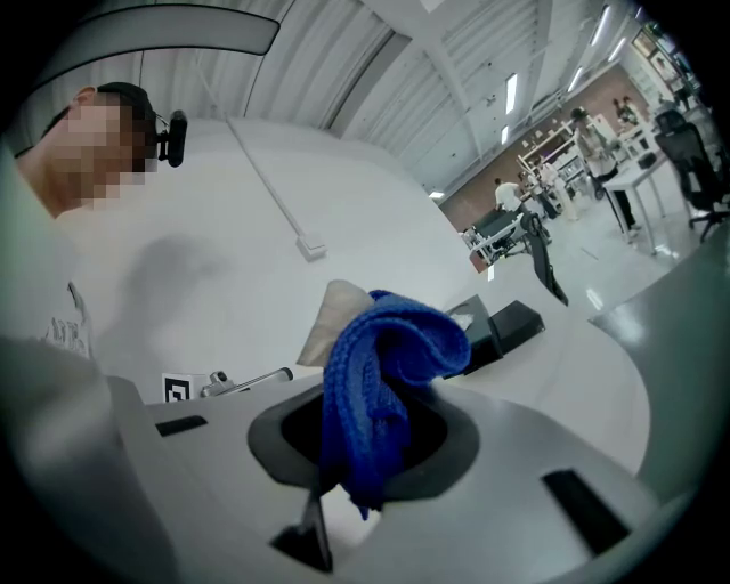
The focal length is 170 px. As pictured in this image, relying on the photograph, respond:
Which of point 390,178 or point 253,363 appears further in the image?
point 390,178

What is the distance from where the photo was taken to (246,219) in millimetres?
524

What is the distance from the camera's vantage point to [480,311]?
39.4 centimetres

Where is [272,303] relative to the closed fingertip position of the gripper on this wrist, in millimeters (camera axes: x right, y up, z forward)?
(-275, 6, 365)

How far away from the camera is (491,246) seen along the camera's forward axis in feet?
10.498

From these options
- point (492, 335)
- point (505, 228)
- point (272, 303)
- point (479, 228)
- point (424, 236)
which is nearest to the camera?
point (492, 335)

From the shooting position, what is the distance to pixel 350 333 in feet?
0.240

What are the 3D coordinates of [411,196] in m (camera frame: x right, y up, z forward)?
(0.431, 0.907, 1.574)

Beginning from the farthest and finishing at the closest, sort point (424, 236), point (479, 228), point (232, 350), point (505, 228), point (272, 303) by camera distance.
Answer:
point (479, 228)
point (505, 228)
point (424, 236)
point (272, 303)
point (232, 350)

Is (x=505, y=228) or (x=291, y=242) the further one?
(x=505, y=228)

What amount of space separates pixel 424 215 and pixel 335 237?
1.159 m

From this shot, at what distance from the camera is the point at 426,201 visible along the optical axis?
1.794 meters

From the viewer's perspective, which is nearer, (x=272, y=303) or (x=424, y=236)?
(x=272, y=303)

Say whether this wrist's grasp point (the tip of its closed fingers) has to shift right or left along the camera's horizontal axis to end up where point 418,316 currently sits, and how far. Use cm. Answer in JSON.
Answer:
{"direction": "right", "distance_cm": 3.1}

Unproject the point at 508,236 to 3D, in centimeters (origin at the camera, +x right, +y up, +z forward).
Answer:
(265.1, 97.1, 266.6)

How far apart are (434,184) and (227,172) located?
472.4 centimetres

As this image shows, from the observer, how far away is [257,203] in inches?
22.58

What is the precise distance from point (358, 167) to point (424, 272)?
995 millimetres

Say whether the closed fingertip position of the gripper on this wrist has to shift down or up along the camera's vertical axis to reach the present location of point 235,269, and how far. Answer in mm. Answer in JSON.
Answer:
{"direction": "up", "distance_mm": 108}

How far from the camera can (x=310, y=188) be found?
2.586 ft

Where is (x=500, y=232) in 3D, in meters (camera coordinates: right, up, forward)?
(2.544, 1.076, 2.761)

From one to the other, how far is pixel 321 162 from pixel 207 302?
105.0cm

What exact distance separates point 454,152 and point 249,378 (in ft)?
14.889

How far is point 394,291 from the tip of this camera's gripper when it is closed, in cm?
70.5

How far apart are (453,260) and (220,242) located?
157.1cm

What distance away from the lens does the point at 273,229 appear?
1.879 feet

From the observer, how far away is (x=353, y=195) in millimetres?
973
